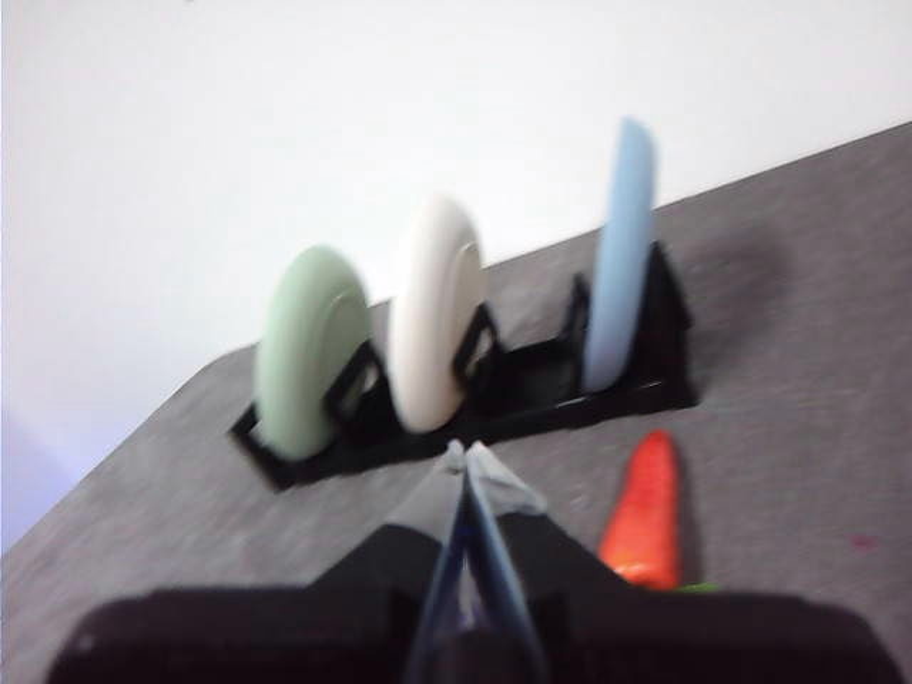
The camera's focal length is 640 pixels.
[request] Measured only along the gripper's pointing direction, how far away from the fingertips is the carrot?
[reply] 147 mm
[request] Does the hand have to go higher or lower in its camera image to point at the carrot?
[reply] down
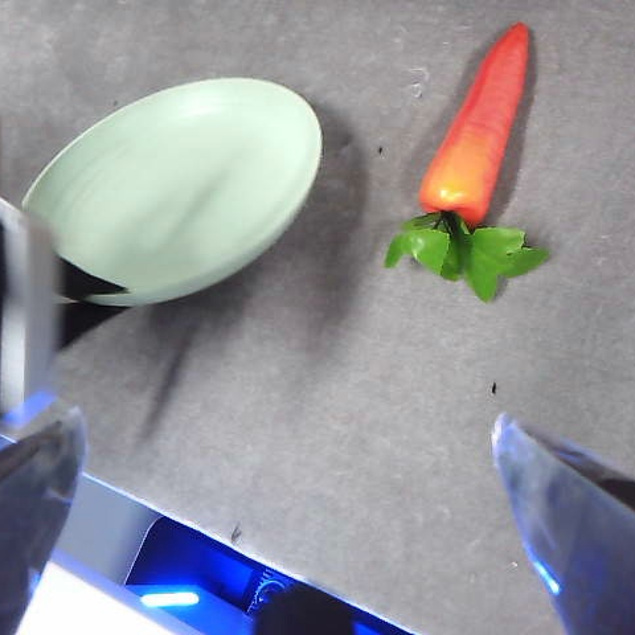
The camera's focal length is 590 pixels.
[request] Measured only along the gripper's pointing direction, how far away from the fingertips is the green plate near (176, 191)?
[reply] 283 mm
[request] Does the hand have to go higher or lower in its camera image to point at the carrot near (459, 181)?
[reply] up
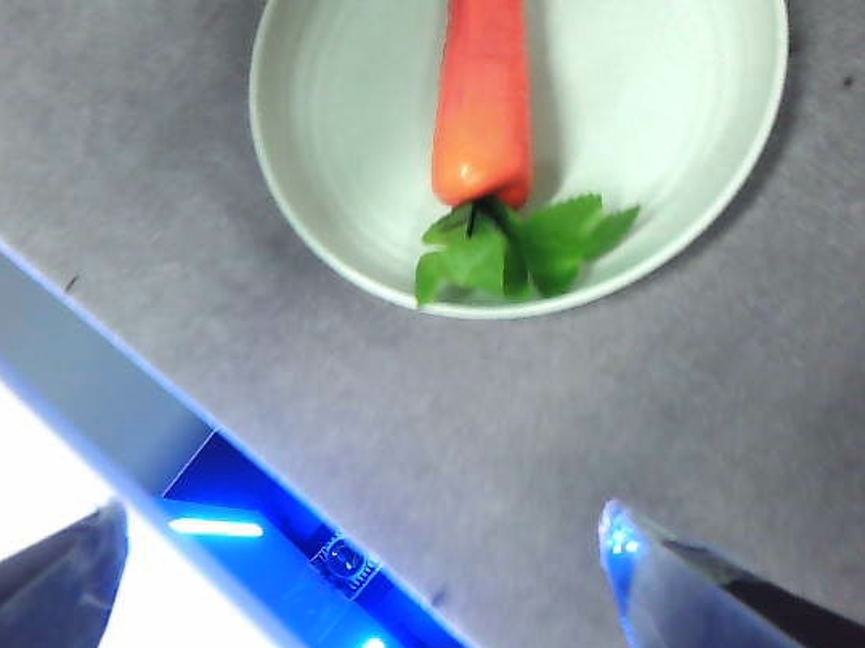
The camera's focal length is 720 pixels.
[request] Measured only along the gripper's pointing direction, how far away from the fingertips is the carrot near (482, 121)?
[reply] 161 mm
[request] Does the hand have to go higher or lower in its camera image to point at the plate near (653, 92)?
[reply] up
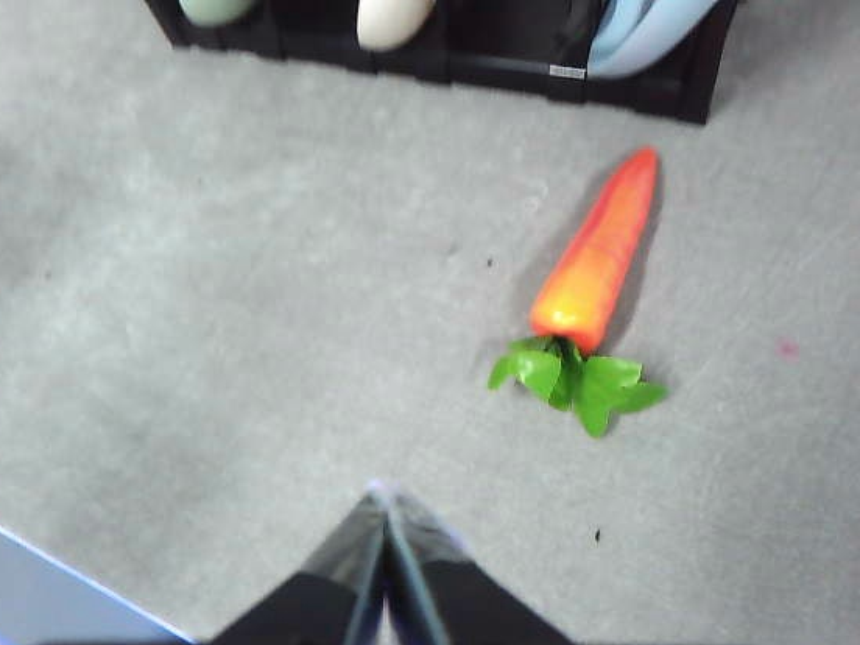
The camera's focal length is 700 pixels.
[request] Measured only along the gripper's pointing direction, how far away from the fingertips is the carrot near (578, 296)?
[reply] 223 mm
